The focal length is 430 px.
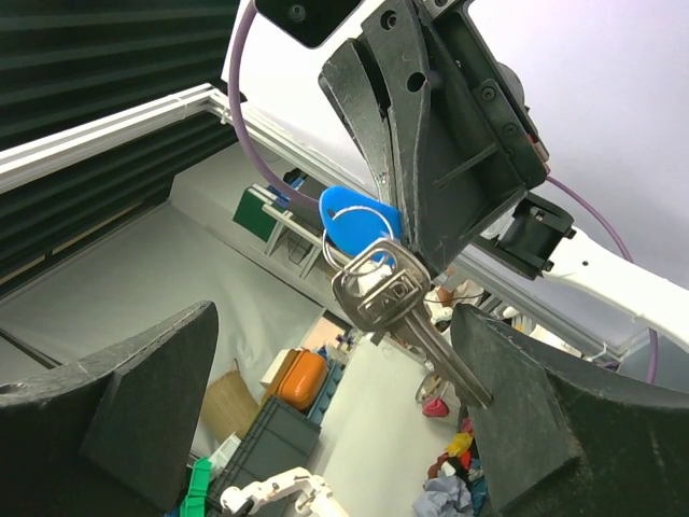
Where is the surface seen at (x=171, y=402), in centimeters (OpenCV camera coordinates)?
(-4.3, 3.7, 10.6)

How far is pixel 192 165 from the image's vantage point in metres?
3.763

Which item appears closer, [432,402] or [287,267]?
[432,402]

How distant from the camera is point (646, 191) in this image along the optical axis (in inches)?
25.46

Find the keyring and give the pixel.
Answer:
(361,215)

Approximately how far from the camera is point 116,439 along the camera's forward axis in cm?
8.0

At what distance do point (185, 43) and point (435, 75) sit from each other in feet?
10.243

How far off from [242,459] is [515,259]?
6.242ft

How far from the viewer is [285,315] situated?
3434 millimetres

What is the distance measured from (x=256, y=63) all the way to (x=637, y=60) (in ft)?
1.940

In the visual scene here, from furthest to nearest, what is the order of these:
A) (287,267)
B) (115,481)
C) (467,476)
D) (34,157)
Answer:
(287,267)
(467,476)
(34,157)
(115,481)

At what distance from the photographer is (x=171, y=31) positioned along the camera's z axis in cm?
263.4

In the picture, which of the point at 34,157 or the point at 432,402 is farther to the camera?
the point at 432,402

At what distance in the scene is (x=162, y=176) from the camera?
353.3 cm

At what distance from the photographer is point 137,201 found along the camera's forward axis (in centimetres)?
341.6

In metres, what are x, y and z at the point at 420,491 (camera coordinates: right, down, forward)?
(0.454, 1.365, 2.446)

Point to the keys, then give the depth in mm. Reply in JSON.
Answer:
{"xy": [377, 291], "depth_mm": 111}

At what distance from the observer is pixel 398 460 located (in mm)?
2531

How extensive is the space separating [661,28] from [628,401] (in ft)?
2.245
